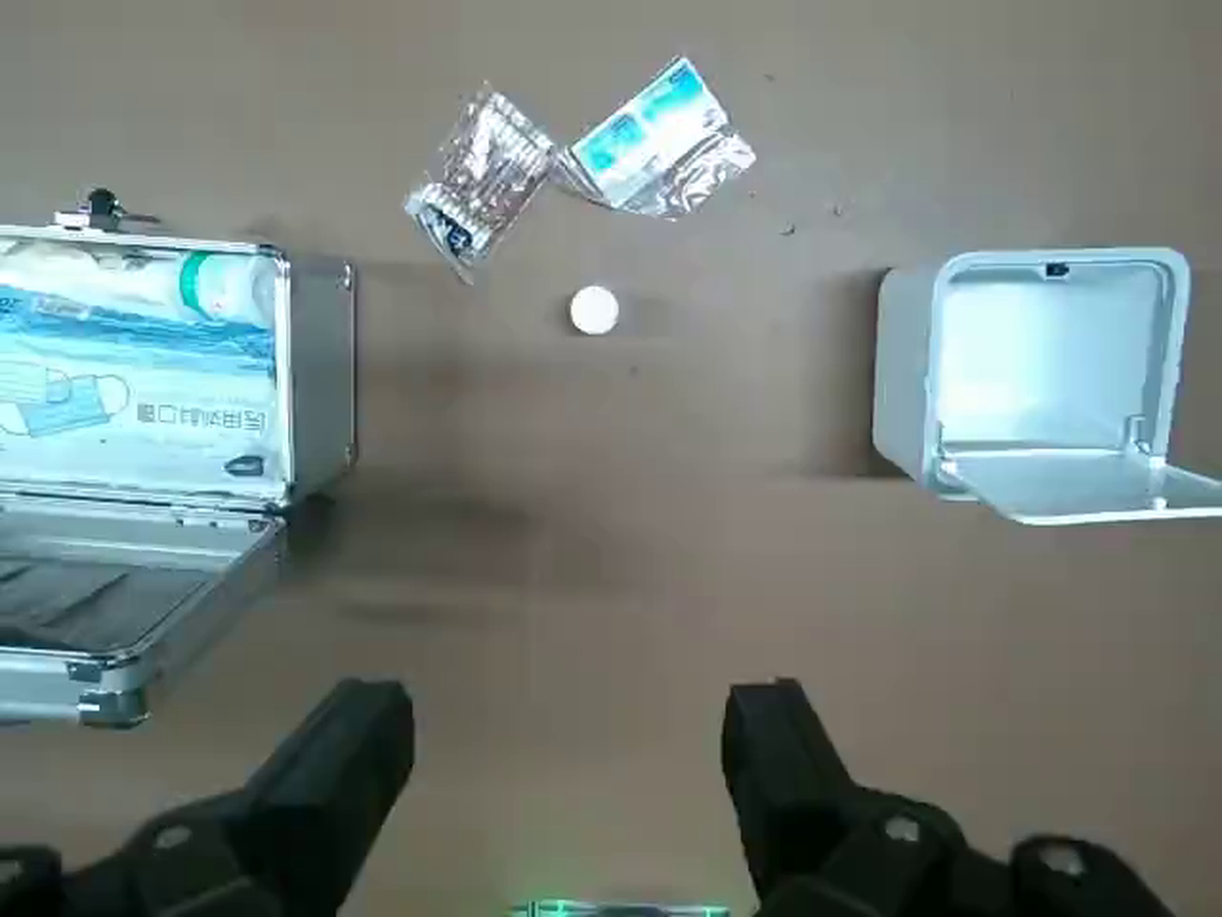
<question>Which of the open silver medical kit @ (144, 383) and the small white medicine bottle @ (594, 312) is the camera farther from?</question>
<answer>the small white medicine bottle</answer>
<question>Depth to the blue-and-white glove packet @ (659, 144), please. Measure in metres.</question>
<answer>0.516 m</answer>
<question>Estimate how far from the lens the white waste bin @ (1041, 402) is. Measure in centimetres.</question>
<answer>54.4 cm</answer>
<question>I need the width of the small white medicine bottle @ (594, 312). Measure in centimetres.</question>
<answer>3.6 cm</answer>
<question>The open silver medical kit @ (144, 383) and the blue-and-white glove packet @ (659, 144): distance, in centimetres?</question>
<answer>36.9 cm</answer>
